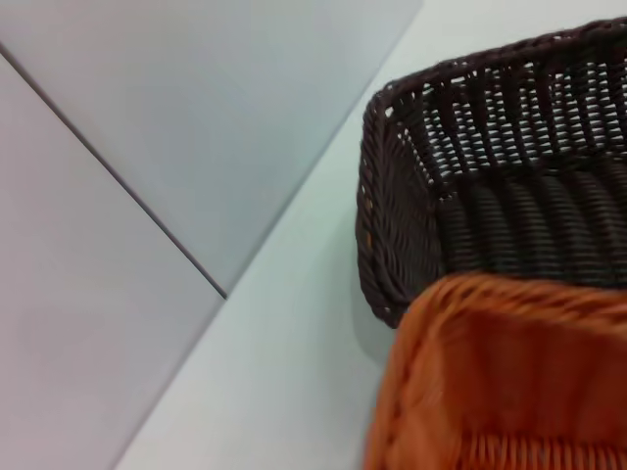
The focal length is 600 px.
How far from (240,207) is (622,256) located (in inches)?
11.29

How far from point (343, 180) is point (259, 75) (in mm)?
132

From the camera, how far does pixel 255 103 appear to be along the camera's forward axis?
480 millimetres

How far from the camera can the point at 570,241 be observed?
43.2 centimetres

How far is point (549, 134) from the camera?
1.574 feet

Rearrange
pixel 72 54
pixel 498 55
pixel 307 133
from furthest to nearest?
pixel 307 133 > pixel 498 55 > pixel 72 54

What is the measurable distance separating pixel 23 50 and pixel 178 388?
0.279 meters

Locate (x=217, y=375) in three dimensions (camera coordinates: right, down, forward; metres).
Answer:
(-0.071, 0.109, 0.474)

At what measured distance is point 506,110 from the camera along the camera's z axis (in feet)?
1.560

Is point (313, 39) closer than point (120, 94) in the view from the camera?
No

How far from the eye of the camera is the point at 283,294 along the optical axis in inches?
19.65

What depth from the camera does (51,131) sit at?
33.2cm

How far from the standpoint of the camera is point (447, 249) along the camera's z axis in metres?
0.463

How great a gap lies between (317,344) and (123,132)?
212mm

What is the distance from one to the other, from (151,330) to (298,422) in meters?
0.129

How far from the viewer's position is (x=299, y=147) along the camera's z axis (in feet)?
1.802

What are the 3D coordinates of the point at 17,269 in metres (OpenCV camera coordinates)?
(-0.163, 0.018, 0.339)

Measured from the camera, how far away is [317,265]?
1.661ft

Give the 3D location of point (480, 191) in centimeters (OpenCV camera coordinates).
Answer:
(14.2, -3.8, 49.2)

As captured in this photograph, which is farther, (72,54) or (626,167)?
(626,167)

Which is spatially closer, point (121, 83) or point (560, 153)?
point (121, 83)

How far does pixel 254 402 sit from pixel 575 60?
0.354 meters

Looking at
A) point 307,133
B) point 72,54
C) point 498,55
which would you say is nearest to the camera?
point 72,54
